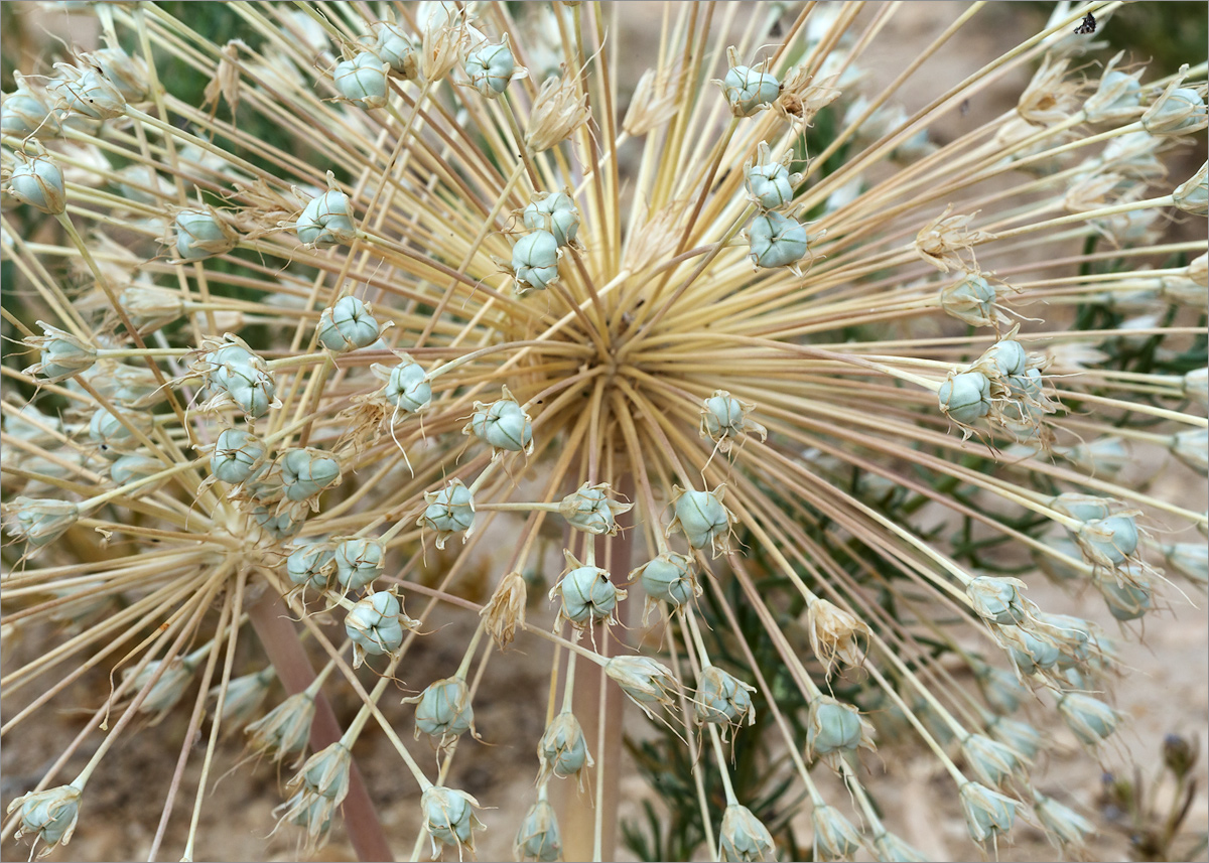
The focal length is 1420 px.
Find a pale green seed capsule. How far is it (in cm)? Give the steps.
Pixel: (592, 511)
Endpoints: (558, 502), (628, 512)
Size in pixels = √((628 - 558)² + (512 - 502)²) = 71 px
Actual size ≈ 1.0 cm
Distance = focal length · actual size / size in pixels = 1420 · 1.0 / 71 = 20.0 cm
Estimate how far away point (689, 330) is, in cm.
25.5
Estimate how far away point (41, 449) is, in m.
0.25
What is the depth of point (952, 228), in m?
0.23
